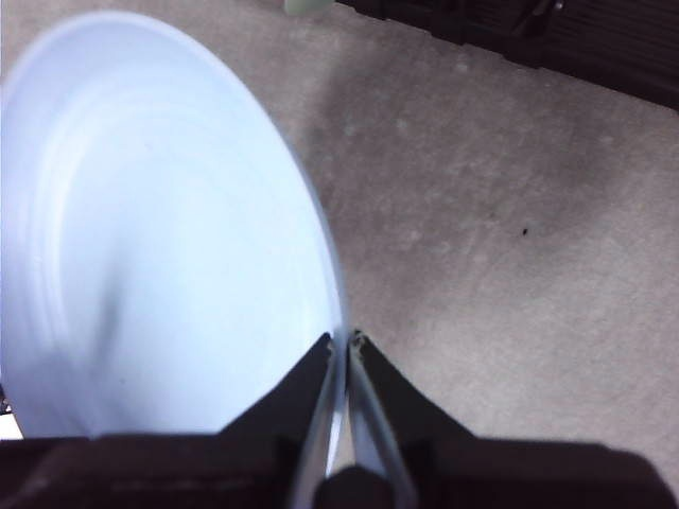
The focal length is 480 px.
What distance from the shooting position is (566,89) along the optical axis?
32.1 centimetres

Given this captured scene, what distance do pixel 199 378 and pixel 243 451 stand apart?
15.0cm

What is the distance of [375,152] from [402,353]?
155 millimetres

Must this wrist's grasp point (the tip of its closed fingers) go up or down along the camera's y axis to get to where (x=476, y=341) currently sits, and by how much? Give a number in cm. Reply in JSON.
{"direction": "down", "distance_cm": 3.5}

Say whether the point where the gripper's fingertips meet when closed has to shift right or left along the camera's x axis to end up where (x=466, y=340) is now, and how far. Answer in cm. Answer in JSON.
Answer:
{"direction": "right", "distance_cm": 8.5}

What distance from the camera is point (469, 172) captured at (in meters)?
0.343

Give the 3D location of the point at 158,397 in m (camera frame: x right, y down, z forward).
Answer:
(-0.081, 0.062, 0.206)

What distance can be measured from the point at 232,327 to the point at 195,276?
25 mm

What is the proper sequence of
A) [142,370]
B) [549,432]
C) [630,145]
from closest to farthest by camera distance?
1. [142,370]
2. [630,145]
3. [549,432]

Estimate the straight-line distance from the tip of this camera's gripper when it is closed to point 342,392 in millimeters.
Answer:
7

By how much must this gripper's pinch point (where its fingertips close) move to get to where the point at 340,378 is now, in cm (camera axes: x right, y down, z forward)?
(-0.3, 0.2, -0.2)

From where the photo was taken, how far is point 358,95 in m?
0.365

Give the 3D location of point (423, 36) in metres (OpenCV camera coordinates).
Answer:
(0.055, -0.157, 0.349)

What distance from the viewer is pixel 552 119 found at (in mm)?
324

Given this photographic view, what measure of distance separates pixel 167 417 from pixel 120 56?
0.472ft

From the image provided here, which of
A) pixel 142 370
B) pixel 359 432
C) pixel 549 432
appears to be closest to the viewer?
pixel 359 432

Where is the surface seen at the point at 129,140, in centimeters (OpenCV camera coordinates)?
(-8.5, -4.4, 18.8)

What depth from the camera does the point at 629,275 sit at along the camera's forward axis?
12.38 inches

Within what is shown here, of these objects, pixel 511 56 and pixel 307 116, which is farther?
pixel 307 116

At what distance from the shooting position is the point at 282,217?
0.545 ft

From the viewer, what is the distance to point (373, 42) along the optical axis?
1.181 ft

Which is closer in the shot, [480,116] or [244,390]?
[244,390]

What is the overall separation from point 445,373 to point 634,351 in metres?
0.125

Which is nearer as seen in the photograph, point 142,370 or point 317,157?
point 142,370

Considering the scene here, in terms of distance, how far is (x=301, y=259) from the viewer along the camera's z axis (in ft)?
0.542

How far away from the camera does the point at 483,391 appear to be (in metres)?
0.347

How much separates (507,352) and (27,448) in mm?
292
